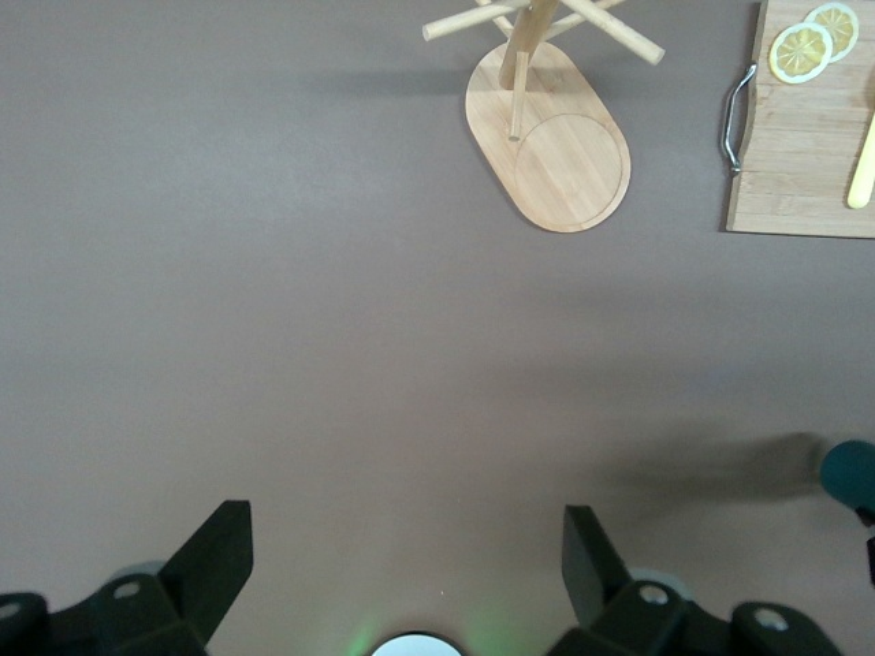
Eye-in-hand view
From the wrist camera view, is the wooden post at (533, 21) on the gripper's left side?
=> no
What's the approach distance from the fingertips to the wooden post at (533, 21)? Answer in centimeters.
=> 23.8
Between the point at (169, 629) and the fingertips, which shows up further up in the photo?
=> the fingertips
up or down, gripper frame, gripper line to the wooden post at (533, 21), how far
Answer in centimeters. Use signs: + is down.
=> -26.7
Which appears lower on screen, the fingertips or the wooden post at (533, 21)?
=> the fingertips
